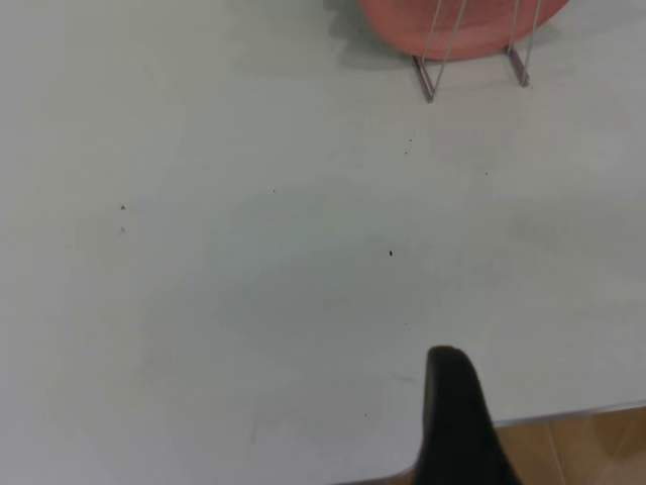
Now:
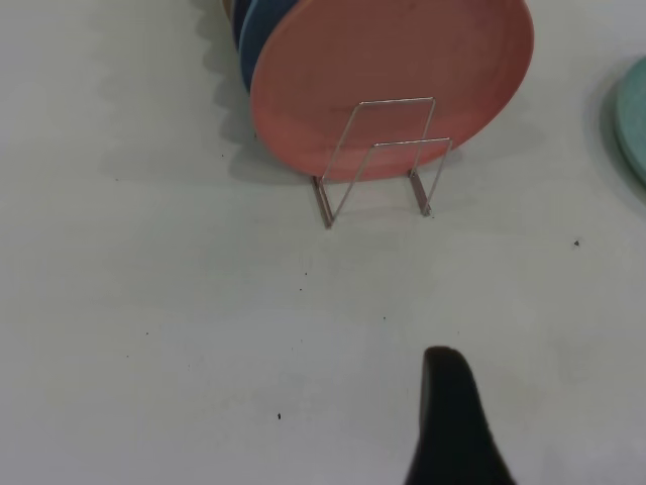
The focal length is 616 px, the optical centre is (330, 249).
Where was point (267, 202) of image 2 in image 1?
[373, 84]
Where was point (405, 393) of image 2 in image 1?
[508, 234]
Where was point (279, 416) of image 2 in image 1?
[391, 253]
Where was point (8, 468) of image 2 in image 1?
[171, 292]
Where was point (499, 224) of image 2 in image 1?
[598, 90]
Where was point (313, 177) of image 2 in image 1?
[414, 58]
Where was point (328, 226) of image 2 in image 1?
[430, 100]
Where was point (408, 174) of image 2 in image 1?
[505, 50]
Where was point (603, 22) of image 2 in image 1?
out of view
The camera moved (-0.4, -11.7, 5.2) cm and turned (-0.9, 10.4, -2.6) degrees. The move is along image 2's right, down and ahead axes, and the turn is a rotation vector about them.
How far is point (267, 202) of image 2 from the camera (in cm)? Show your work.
In image 1: (373, 84)
Lens distortion: small
Without the rotation = (373, 84) rotated by (0.9, -10.4, 2.6) degrees = (269, 73)
Disparity in y = 73 − 202 = -129 px
Pixels from centre = 73 − 249 = -176 px
Depth = (focal length × move down − pixels from centre × move ahead) / disparity = (616 × (-11.7) − (-176) × 5.2) / (-129) = (-7207.2 − (-915.2)) / (-129) = -6292 / (-129) = 48.8 cm
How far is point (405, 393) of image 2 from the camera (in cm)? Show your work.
In image 1: (508, 234)
Lens distortion: small
Without the rotation = (508, 234) rotated by (0.9, -10.4, 2.6) degrees = (392, 230)
Disparity in y = 230 − 393 = -163 px
Pixels from centre = 230 − 249 = -19 px
Depth = (focal length × move down − pixels from centre × move ahead) / disparity = (616 × (-11.7) − (-19) × 5.2) / (-163) = (-7207.2 − (-98.8)) / (-163) = -7108.4 / (-163) = 43.6 cm
